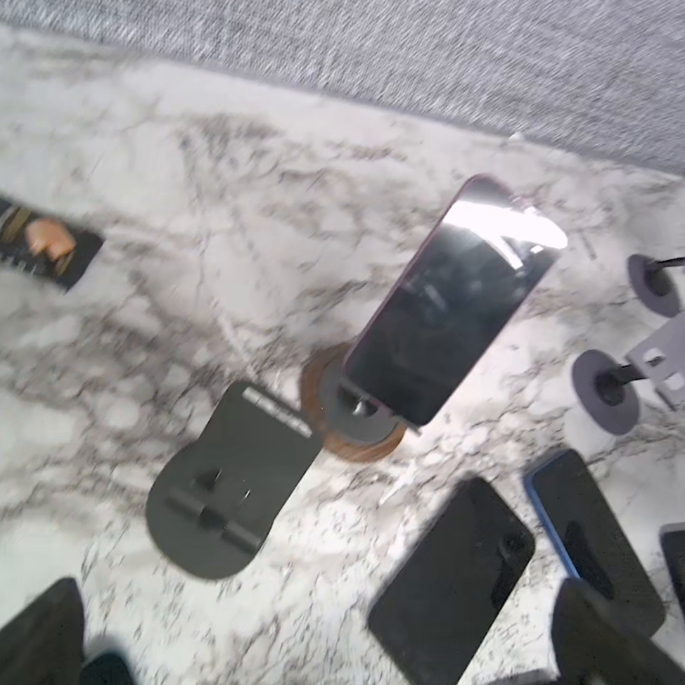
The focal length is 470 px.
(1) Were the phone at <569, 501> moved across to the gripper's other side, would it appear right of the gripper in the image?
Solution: No
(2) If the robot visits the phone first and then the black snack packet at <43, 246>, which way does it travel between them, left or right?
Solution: Left
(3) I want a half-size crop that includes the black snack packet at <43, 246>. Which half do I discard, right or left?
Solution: Right
